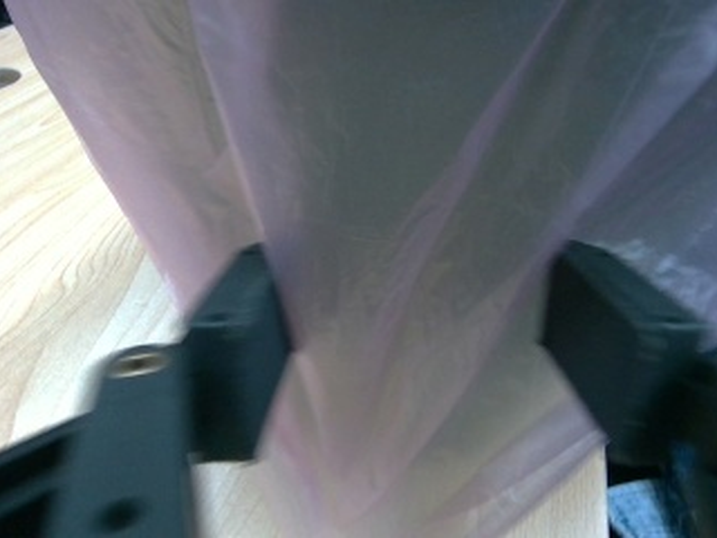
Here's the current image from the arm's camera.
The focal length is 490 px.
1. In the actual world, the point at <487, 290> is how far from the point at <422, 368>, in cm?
2.6 cm
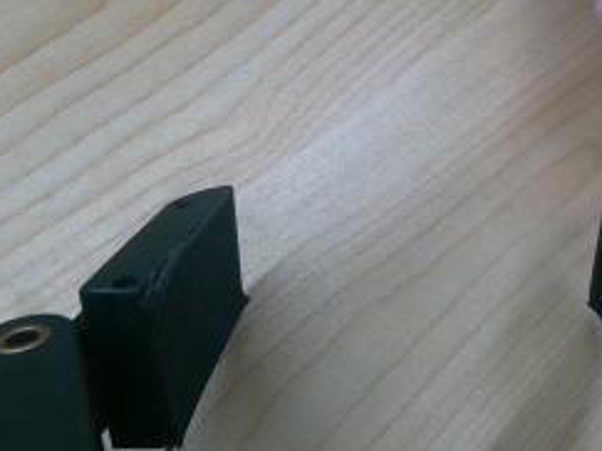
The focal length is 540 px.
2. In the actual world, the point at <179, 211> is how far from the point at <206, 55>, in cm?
6.8 cm
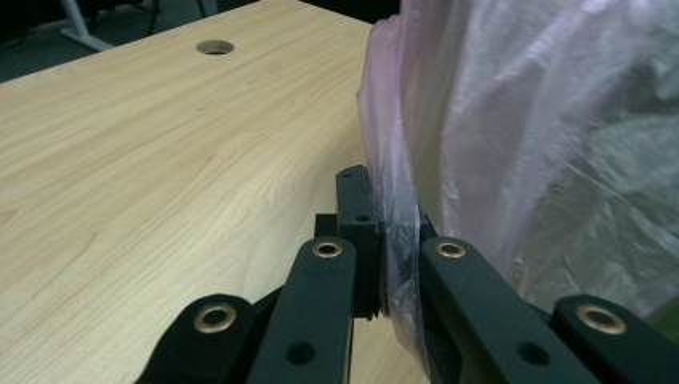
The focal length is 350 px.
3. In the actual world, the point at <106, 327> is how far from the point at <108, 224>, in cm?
7.9 cm
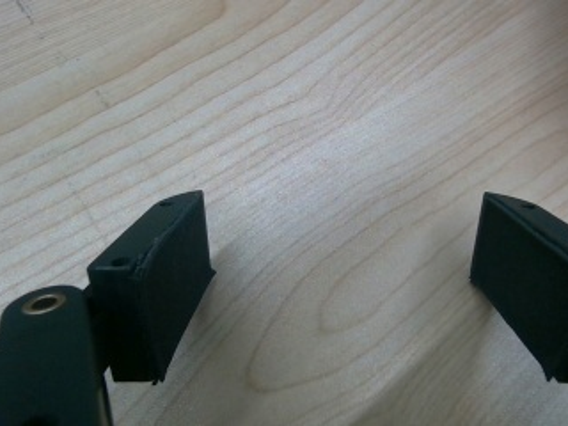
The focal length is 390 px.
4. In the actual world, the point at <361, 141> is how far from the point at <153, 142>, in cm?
6.6 cm
